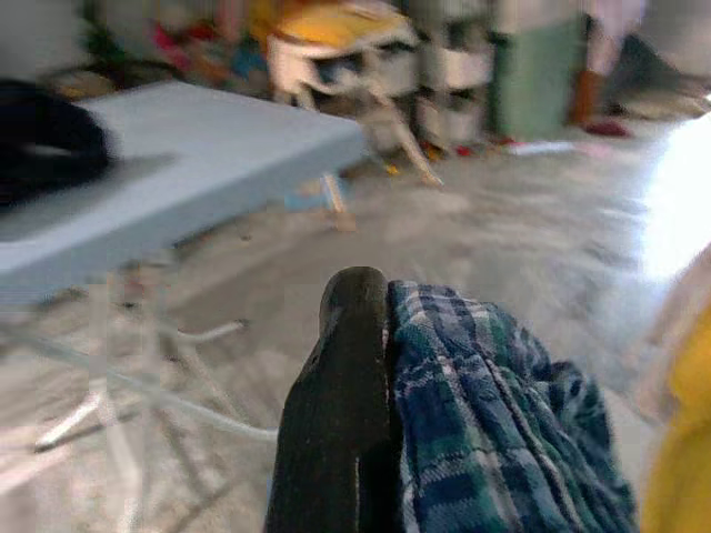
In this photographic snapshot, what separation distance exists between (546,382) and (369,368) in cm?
3.5

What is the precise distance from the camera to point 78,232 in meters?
0.45

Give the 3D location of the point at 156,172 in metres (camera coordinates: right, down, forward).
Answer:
(-0.256, -0.118, 0.562)

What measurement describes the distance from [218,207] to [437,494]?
0.49m

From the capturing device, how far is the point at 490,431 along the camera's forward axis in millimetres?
61

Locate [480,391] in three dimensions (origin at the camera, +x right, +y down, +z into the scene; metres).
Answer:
(0.017, 0.018, 0.064)

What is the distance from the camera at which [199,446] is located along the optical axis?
1019mm

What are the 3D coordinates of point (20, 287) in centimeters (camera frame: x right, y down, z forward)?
(-31.2, 1.9, 41.0)

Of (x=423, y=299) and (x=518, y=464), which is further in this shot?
(x=423, y=299)

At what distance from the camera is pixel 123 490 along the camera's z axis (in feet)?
3.09

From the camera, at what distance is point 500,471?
0.188ft

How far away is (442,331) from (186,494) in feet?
3.42

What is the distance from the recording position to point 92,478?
0.98 meters

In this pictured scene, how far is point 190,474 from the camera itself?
96.5 centimetres

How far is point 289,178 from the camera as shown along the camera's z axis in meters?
0.55

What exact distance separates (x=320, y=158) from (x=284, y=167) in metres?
0.05

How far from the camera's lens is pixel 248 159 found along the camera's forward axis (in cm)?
55.5

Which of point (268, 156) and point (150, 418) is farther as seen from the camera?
point (150, 418)

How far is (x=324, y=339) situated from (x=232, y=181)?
464mm

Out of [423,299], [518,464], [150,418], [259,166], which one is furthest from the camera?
[150,418]

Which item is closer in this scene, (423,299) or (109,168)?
(423,299)

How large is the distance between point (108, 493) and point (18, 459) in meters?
0.28

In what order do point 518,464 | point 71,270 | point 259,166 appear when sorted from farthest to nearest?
1. point 259,166
2. point 71,270
3. point 518,464
